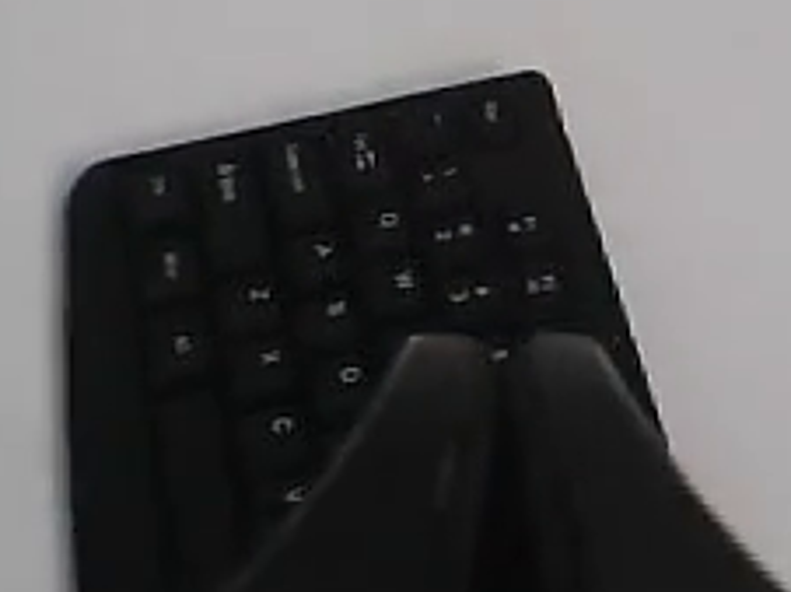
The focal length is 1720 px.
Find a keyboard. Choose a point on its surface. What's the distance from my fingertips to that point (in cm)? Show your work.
Where the fingertips would meet: pixel (499, 555), depth ≈ 12.0 cm
Keyboard: pixel (250, 271), depth ≈ 46.0 cm
Ahead = object depth − fingertip depth = 46.0 − 12.0 = 34.0 cm
Right of the fingertips ≈ -6.2 cm
Down from the fingertips ≈ 2.0 cm
Straight-line distance = √(ahead² + right² + down²) = √(34.0² + (-6.2)² + 2.0²) = 34.6 cm
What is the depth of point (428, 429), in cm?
10.0
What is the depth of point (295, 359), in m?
0.444
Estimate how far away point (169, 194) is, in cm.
47.3
